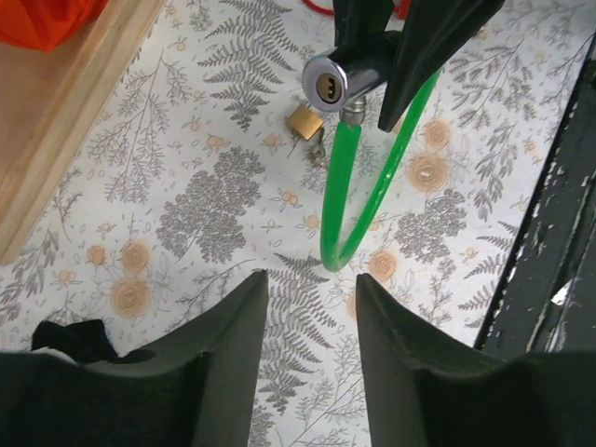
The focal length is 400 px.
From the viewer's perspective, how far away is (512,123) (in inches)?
15.95

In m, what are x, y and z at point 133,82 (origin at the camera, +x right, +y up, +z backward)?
(-0.172, 0.148, -0.427)

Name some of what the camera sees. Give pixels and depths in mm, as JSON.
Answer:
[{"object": "small brass padlock", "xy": [303, 122], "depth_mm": 401}, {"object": "lock cylinder", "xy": [344, 78], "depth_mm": 145}]

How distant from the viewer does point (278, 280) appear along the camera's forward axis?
402mm

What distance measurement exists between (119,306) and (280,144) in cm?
23.0

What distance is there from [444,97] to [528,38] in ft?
0.37

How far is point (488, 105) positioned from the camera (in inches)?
16.06

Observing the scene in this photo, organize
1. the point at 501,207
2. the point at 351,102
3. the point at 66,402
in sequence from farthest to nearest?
the point at 501,207
the point at 351,102
the point at 66,402

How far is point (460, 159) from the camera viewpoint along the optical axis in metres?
0.40

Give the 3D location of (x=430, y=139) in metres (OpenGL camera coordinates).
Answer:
(0.137, 0.087, -0.407)

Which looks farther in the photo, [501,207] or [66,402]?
[501,207]

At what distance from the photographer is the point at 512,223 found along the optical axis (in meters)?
0.40

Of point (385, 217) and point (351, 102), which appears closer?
point (351, 102)

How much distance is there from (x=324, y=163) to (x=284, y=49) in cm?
12.9

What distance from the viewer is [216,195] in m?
0.41

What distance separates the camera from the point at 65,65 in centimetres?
42.6

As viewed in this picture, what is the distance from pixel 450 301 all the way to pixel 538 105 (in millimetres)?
225

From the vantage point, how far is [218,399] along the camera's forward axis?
7.4cm
